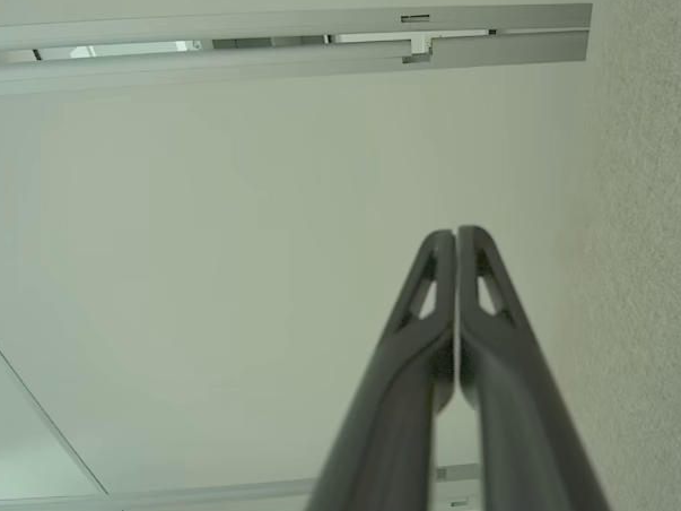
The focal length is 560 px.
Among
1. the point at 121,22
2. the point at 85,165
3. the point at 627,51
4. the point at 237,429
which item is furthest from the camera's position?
the point at 237,429

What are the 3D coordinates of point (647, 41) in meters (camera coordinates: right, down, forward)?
(0.153, -0.107, 0.251)

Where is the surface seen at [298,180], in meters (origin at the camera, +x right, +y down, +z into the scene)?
(-0.059, -0.110, 0.823)

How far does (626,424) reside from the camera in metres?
0.33

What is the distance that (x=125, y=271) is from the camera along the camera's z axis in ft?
3.12

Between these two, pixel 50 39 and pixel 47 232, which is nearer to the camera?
pixel 50 39

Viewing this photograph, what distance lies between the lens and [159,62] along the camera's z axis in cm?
71.7

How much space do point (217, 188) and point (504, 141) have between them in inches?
16.46

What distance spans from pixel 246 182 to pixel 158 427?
0.62 metres

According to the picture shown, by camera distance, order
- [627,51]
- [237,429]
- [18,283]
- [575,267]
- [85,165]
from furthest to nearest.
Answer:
[237,429] > [18,283] > [85,165] > [575,267] > [627,51]

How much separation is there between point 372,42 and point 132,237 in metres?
0.48

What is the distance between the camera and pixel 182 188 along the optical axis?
0.84 metres

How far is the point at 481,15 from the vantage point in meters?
0.65

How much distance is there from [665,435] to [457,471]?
1101 mm

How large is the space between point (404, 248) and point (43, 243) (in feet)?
1.79

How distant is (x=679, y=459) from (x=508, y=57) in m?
0.55

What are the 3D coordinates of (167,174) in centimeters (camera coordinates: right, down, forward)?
(-24.0, -11.6, 83.1)

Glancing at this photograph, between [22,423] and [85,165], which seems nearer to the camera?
[85,165]

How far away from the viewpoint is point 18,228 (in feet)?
2.97

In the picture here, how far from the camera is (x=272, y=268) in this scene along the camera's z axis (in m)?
0.93

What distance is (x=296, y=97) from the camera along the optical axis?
2.434 ft

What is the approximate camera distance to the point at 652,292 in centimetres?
27.0

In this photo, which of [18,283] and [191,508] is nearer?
[18,283]
